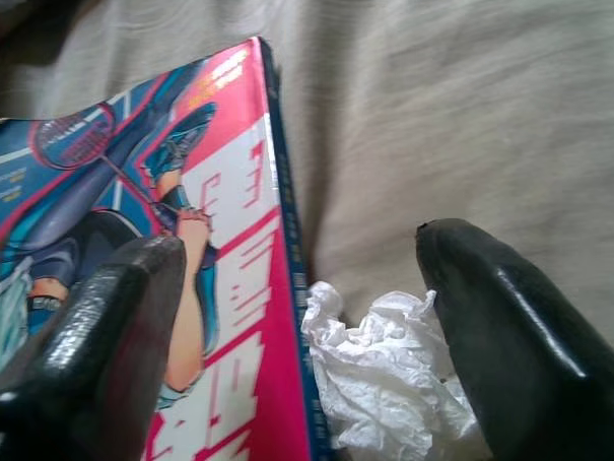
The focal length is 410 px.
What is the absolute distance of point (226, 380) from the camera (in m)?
0.118

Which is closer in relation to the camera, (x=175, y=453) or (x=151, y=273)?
(x=151, y=273)

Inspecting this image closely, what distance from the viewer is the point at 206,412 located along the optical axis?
0.381 feet

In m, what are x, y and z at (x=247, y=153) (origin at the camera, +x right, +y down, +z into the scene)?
(-0.023, -0.030, 0.157)

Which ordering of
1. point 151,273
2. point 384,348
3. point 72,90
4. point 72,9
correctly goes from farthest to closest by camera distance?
point 72,9 > point 72,90 > point 384,348 > point 151,273

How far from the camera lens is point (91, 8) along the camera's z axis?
0.903 feet

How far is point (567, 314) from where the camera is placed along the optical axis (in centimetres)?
6.2

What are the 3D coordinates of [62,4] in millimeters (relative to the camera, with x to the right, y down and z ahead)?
(-180, -166, 290)

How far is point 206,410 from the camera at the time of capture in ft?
0.382

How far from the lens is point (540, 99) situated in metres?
0.137

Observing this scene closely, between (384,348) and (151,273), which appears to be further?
(384,348)

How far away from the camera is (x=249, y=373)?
117 mm

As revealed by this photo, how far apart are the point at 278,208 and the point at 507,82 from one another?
9.4 cm

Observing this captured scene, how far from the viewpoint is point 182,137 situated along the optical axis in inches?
6.88

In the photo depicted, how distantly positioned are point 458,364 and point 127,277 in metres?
0.070

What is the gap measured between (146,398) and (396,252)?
0.273 ft

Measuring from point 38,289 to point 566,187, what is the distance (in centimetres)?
19.3

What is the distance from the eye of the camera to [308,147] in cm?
15.7

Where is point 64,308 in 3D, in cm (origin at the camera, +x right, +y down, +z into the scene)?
(-3.8, 1.2, 6.3)

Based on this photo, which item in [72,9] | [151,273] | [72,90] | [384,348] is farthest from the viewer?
[72,9]

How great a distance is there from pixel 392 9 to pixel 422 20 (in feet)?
0.055

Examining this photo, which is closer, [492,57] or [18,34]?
[492,57]
